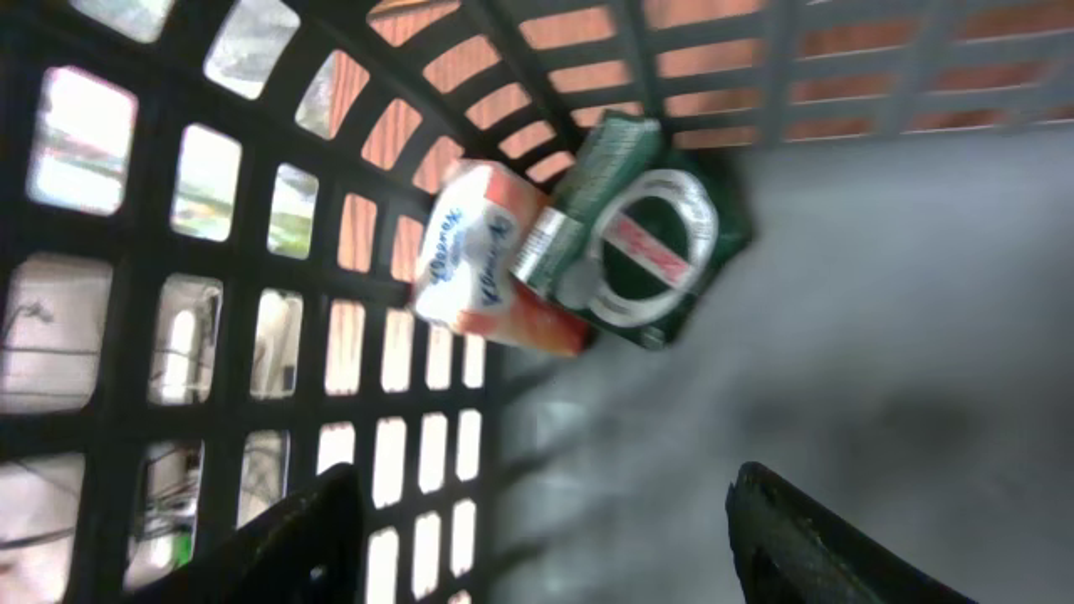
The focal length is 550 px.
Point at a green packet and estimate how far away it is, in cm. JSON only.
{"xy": [643, 225], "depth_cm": 17.8}
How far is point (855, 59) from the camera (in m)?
0.15
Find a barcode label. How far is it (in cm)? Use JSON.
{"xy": [549, 220], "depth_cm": 17.4}
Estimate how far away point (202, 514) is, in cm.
11.7
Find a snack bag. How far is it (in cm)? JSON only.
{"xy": [472, 299], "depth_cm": 16.8}
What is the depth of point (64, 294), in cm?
9.4
